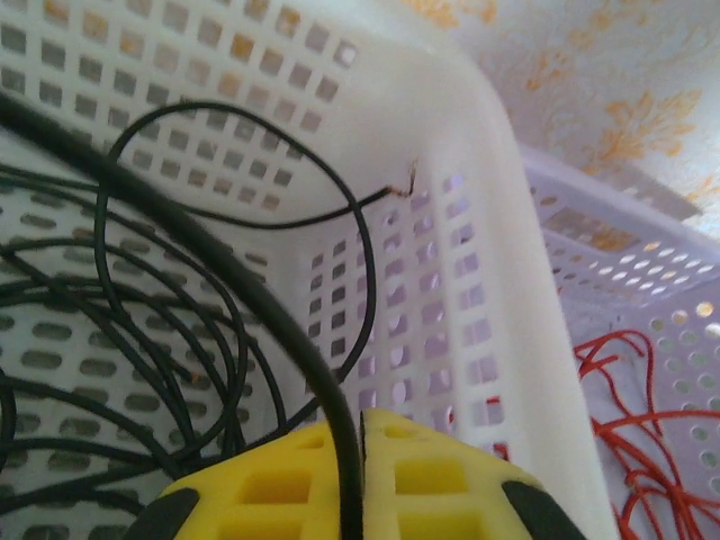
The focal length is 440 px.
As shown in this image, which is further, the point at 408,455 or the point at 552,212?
the point at 552,212

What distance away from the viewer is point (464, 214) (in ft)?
0.44

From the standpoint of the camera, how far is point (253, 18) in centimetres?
13.7

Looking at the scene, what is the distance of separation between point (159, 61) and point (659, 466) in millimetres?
336

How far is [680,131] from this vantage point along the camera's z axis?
0.25m

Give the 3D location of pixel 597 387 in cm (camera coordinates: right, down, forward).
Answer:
(15.0, 7.2, 27.1)

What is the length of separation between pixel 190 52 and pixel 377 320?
0.349 ft

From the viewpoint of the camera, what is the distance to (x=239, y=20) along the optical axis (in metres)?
0.14

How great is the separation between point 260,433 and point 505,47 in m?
0.21

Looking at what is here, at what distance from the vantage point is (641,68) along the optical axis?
220 mm

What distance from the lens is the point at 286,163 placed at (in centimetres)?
17.5

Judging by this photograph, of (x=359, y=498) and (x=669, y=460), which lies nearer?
(x=359, y=498)

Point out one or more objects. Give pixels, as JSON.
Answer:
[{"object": "thick-looking black cable", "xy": [226, 259]}]

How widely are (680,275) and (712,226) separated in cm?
5.5

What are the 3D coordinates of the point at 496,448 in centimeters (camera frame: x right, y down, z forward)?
(3.3, 4.2, 10.3)

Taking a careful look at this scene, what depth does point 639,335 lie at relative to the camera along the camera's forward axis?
284 millimetres

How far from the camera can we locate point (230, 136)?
0.16m

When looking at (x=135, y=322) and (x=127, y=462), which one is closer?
(x=127, y=462)
